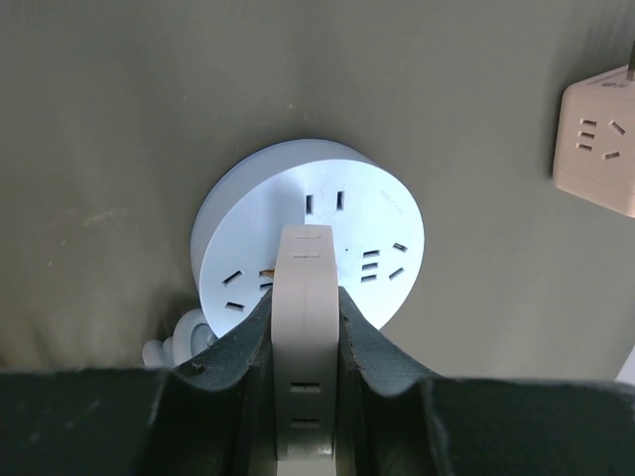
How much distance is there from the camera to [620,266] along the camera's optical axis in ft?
1.003

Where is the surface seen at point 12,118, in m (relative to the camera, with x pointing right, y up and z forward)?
(-0.096, 0.039, 0.121)

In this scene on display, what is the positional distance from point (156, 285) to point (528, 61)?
19.8 centimetres

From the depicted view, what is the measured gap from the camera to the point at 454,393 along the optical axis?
0.108 feet

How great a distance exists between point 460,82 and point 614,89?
0.242 feet

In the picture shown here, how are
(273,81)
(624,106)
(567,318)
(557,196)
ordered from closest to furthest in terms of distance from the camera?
(273,81), (624,106), (557,196), (567,318)

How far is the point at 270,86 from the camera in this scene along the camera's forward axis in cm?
14.5

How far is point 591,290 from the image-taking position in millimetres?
307

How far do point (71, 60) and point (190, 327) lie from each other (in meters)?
0.110

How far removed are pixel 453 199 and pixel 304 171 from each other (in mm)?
100

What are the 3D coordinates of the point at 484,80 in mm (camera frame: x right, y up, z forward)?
(77, 74, 178)

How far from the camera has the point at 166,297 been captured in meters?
0.169

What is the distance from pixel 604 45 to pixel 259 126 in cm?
18.1

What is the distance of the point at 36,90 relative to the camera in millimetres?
119

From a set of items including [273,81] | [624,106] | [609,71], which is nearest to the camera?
[273,81]

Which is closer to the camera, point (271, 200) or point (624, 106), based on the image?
point (271, 200)

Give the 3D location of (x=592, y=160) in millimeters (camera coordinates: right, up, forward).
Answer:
(139, 41, 193)

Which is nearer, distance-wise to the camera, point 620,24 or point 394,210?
point 394,210

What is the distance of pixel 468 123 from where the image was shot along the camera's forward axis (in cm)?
18.6

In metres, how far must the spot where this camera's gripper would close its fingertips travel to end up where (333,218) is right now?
0.031

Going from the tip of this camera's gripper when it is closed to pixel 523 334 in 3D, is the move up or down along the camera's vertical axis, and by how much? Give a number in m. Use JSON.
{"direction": "down", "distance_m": 0.052}

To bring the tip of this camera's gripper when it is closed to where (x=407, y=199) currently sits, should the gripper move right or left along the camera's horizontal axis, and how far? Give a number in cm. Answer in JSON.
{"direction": "right", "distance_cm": 4.0}

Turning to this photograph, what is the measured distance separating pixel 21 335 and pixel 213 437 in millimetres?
156

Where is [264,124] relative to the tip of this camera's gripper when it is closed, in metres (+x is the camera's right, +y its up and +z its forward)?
(-0.017, 0.065, 0.001)

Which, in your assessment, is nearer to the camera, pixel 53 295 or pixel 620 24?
pixel 53 295

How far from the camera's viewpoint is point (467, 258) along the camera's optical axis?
23.0 centimetres

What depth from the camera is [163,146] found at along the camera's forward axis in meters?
0.140
